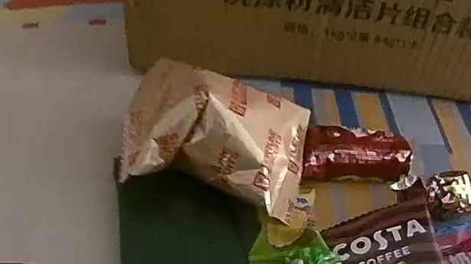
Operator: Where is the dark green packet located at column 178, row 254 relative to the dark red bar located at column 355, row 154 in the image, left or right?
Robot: left
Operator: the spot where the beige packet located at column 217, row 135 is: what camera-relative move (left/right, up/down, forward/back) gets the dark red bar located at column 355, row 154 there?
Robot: left: 58 millimeters, then up: 4 millimeters, then back: 31 millimeters
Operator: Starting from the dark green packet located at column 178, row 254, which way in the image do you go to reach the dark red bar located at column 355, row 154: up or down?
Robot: up
